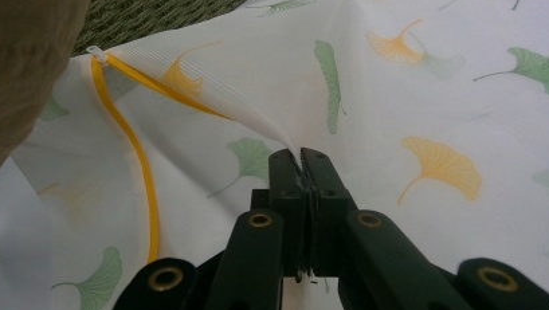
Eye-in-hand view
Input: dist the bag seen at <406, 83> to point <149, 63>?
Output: ~19.6 centimetres
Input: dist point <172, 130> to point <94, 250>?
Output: ~11.0 centimetres
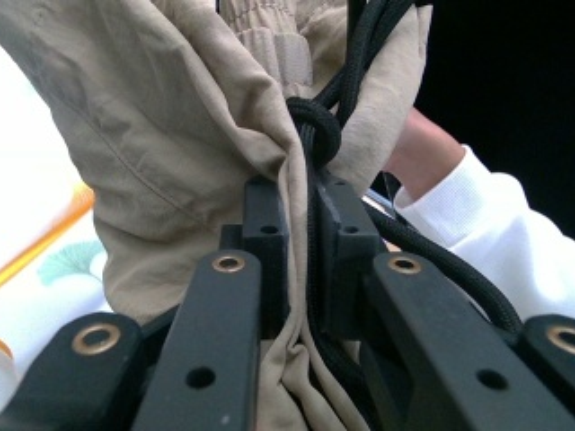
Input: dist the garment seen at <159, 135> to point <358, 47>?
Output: ~6.7 centimetres
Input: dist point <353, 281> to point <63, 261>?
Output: ~27.0 centimetres
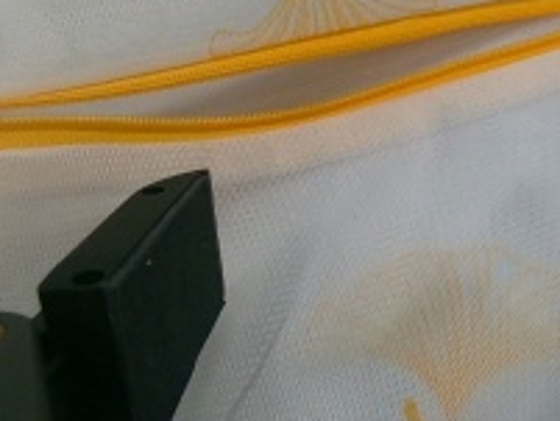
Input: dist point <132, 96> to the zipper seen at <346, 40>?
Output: ~5.1 centimetres
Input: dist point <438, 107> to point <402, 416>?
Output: ~7.0 centimetres
